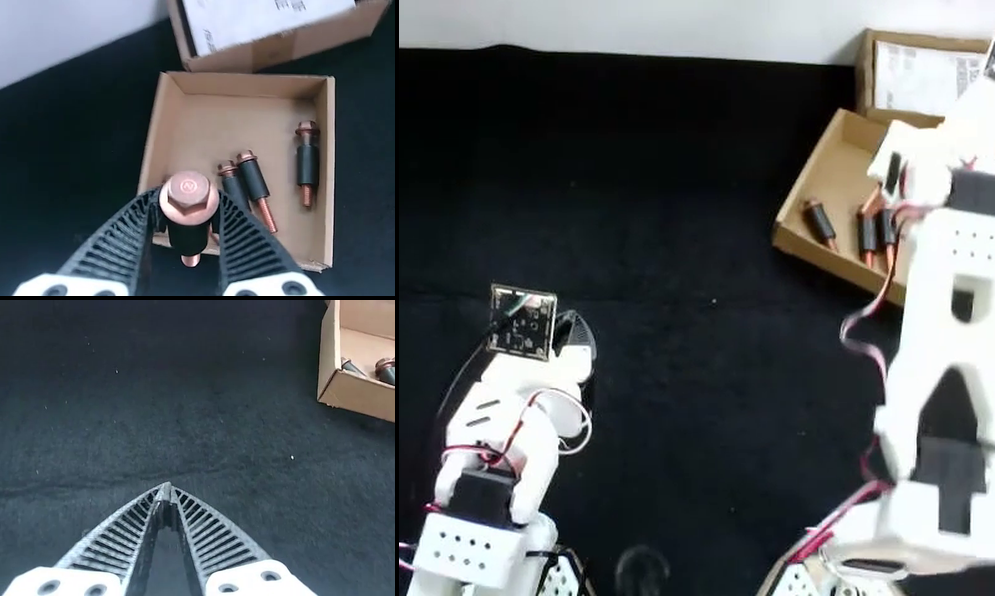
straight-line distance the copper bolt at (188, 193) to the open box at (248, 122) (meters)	0.188
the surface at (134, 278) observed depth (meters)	0.082
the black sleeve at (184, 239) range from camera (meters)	0.122
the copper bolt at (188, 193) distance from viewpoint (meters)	0.115
